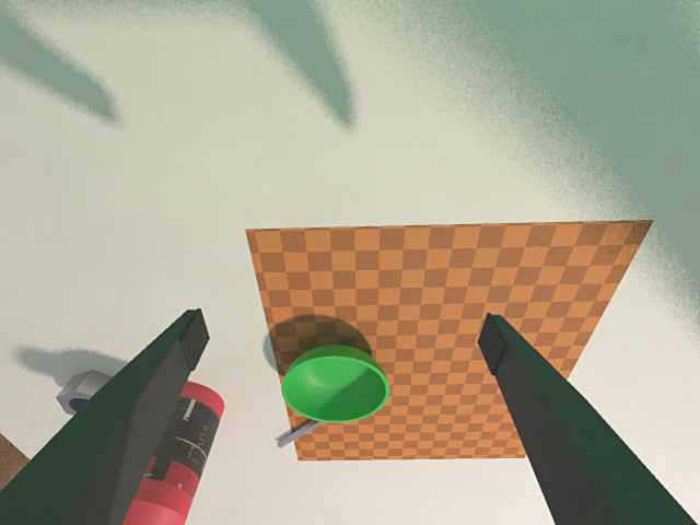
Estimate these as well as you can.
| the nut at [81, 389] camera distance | 260 mm. |
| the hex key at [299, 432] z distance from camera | 319 mm. |
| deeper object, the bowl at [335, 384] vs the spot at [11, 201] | The bowl at [335, 384]. |
